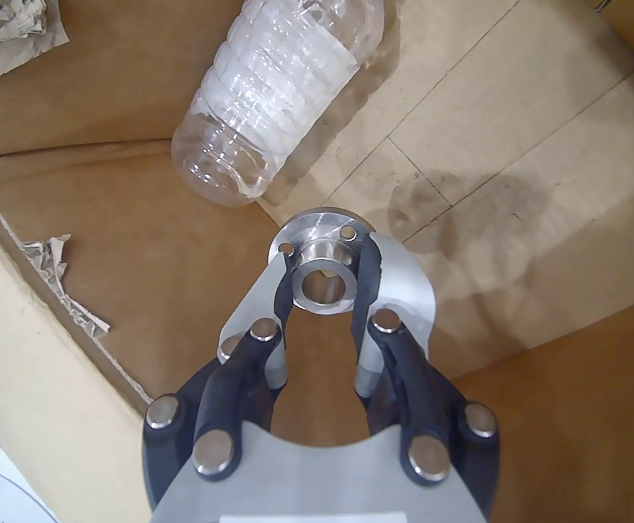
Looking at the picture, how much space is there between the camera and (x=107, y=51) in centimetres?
13.1

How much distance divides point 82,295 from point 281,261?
9.3cm

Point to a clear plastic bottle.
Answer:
(280, 93)

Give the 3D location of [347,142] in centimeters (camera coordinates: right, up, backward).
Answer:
(1.9, 8.0, -19.0)

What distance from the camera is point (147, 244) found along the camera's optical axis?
15.9 cm

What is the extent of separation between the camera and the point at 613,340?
14.0cm

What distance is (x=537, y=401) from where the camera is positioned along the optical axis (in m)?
0.15

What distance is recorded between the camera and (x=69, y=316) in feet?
0.40

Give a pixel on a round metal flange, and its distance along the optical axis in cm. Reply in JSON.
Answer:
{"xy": [321, 252], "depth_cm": 12.2}

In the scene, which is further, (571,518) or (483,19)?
(483,19)

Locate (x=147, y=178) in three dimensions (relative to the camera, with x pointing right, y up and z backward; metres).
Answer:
(-0.108, 0.052, -0.180)

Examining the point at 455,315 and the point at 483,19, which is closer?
the point at 483,19

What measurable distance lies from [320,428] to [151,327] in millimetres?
106

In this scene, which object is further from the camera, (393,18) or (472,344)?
(472,344)

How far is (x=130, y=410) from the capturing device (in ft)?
0.39

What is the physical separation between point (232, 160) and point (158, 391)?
135mm

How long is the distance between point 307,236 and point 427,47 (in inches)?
5.04

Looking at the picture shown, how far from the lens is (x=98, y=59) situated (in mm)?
132

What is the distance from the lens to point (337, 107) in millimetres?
185
